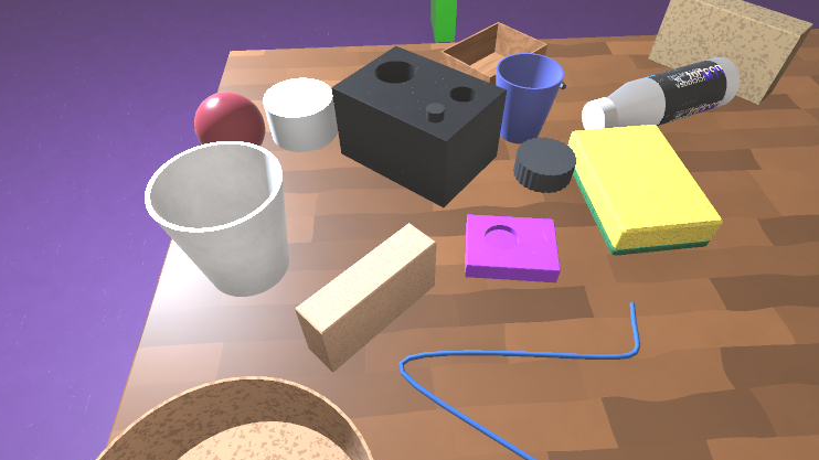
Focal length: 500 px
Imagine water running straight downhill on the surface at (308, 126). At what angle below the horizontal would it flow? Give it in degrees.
90 deg.
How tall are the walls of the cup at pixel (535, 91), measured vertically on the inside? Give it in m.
0.05 m.
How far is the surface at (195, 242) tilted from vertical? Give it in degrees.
9 deg.
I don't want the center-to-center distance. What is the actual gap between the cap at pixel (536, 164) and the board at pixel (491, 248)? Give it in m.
0.04 m.
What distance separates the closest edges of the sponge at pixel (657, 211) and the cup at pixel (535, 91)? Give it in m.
0.03 m.
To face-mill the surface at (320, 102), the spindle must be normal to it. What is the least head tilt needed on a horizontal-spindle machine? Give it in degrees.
89 deg.
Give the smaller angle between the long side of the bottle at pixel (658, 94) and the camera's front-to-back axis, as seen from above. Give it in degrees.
67 deg.
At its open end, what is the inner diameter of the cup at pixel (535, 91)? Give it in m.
0.05 m.
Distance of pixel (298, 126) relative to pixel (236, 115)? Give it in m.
0.05 m.
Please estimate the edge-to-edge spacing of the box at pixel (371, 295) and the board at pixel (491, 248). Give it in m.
0.02 m.
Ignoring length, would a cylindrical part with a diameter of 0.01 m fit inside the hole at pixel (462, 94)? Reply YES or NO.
YES.
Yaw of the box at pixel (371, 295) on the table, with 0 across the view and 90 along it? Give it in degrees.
45 deg.
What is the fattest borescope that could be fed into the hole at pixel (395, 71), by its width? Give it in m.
0.03 m.
